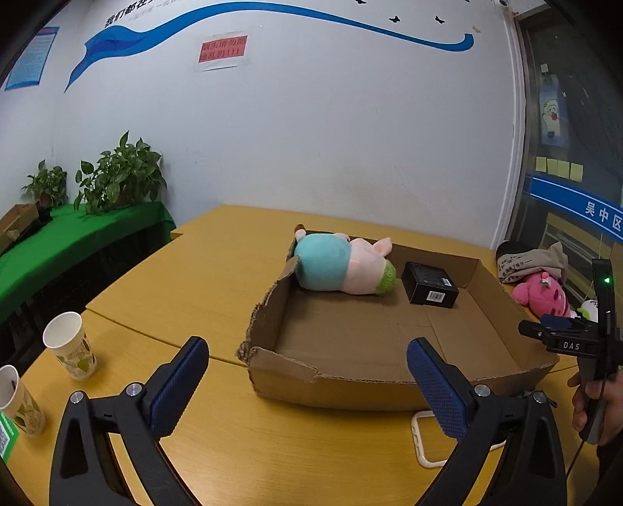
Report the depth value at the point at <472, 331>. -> 37.0 centimeters.
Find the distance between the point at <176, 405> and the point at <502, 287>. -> 55.1 centimeters.
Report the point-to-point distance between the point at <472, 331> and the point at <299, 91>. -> 98.8 centimeters.
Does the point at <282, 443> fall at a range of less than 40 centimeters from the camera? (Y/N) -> Y.
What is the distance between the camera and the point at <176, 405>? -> 6.8 centimeters.
